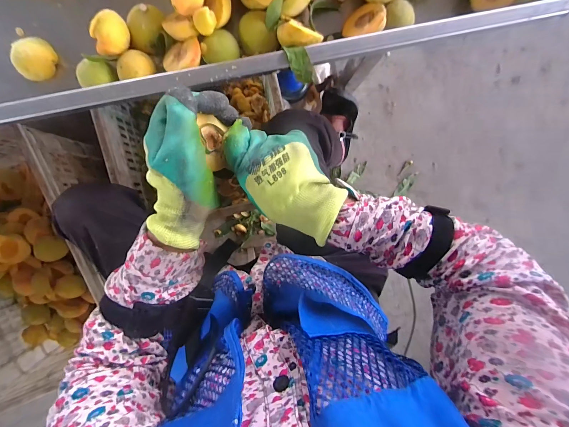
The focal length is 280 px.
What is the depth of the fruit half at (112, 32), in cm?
36.9
